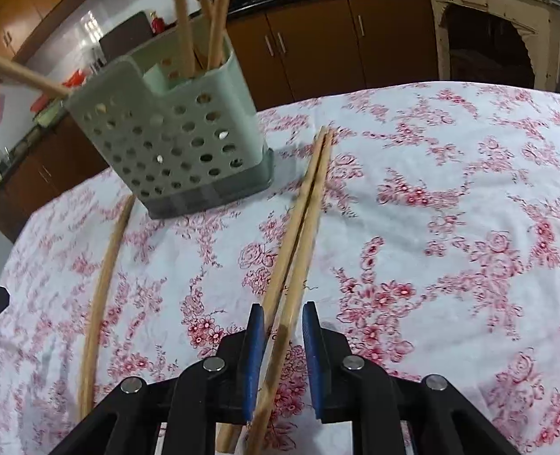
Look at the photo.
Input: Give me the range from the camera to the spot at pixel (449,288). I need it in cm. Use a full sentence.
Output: The spot at pixel (449,288) has a depth from the camera of 12.6 centimetres.
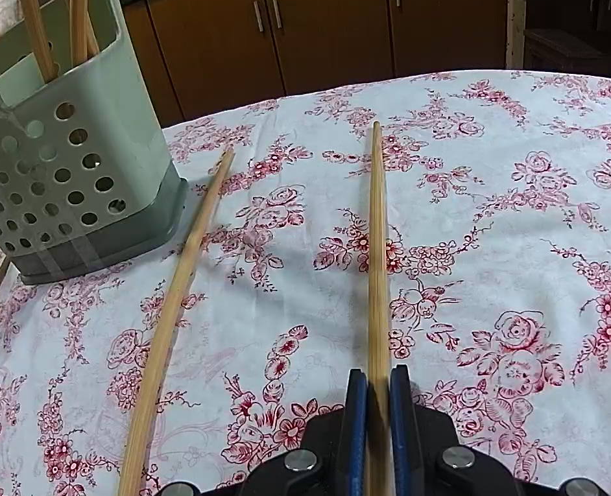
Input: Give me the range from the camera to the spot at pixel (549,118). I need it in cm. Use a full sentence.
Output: The spot at pixel (549,118) has a depth from the camera of 23.4 centimetres.
